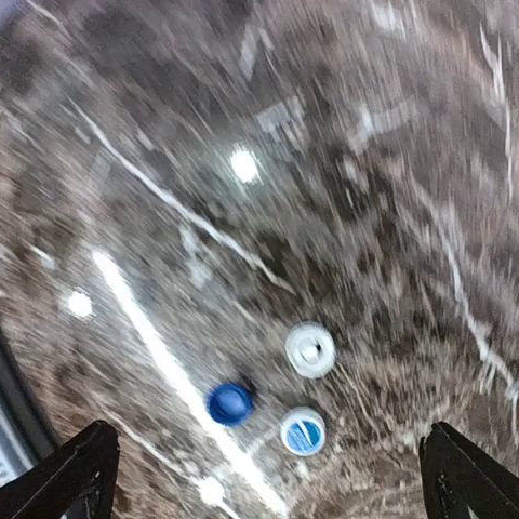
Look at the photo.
- If the arm carries something sideways from the blue cap near (230, 406) to the white cap near (309, 346), which direction does it move across the picture, right or left?
= right
- To approach the white cap near (309, 346) from the side away from the blue cap near (230, 406), do I come in from the left or right, in the camera view?
= right
